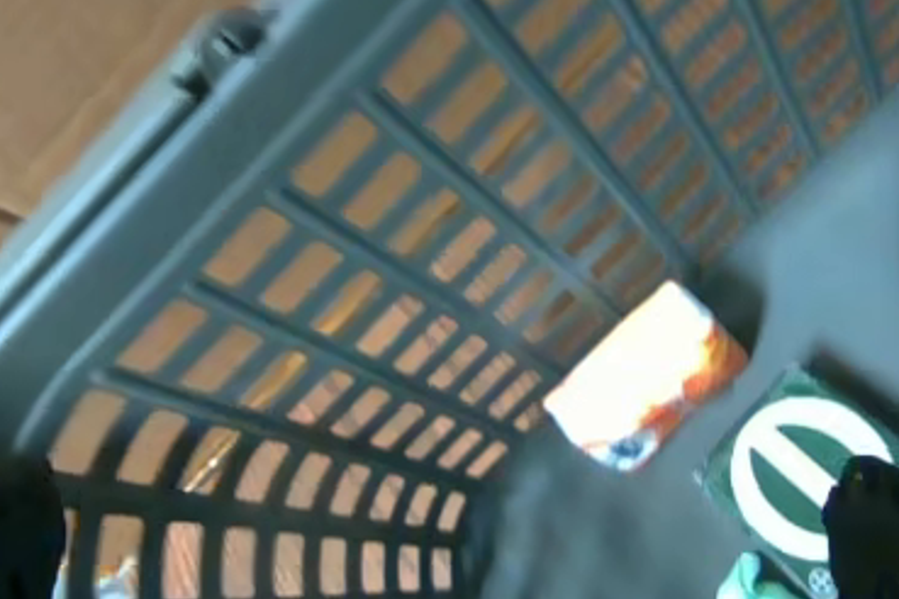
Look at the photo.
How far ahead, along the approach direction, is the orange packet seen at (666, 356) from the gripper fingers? Only counting the approach direction, the orange packet seen at (666, 356) is forward of the fingertip plane by 18.2cm.
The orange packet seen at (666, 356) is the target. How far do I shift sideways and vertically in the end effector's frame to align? The in-plane displacement from the gripper axis to the orange packet seen at (666, 356) amounts to 8.9cm right and 10.8cm down.
